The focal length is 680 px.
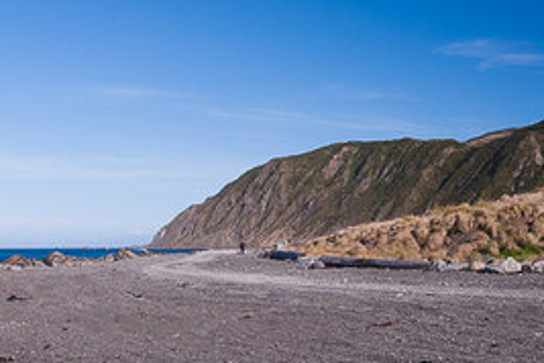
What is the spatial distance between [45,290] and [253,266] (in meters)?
10.5

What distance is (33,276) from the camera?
28.3 m

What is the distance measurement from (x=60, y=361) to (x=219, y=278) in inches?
544

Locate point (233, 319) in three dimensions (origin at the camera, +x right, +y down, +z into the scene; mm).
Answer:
(-700, 2573, 12497)

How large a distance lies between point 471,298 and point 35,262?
39.5m

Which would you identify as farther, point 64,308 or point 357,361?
point 64,308

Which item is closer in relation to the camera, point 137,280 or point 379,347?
point 379,347

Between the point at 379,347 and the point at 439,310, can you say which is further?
the point at 439,310

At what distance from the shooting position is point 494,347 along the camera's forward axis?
8.29m

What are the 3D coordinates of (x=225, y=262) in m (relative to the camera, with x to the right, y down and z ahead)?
(-2.40, 4.27, 35.44)

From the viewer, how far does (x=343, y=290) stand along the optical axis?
1606cm

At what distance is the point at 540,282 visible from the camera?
15.4m

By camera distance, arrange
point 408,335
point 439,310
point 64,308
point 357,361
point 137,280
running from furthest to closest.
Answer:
point 137,280, point 64,308, point 439,310, point 408,335, point 357,361

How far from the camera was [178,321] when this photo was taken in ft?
41.6

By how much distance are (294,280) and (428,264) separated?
4246 millimetres

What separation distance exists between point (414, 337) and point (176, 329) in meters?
4.32

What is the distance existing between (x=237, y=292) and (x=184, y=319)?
438cm

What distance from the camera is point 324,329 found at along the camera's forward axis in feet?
34.7

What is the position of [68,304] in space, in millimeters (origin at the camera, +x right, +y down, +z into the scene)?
(-4904, 3015, 16553)

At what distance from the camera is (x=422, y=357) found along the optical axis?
8.05m

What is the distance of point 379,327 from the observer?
10490 mm

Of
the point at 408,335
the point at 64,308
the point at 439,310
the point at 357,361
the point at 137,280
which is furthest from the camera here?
the point at 137,280

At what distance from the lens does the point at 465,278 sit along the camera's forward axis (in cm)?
1714
